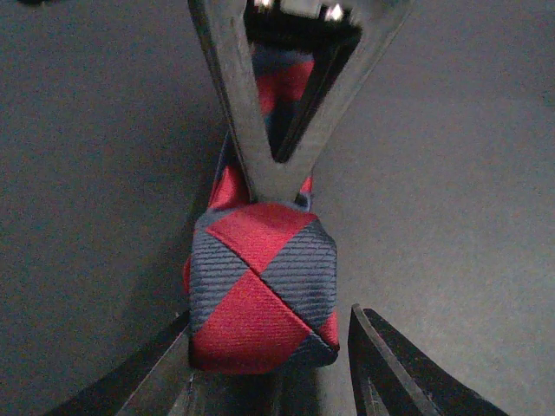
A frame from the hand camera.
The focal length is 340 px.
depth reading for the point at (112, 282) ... 4.6 inches
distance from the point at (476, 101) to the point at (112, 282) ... 7.8 inches
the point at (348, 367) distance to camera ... 4.4 inches
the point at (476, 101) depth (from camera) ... 7.2 inches
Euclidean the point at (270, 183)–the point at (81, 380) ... 3.3 inches
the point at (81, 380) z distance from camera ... 4.0 inches
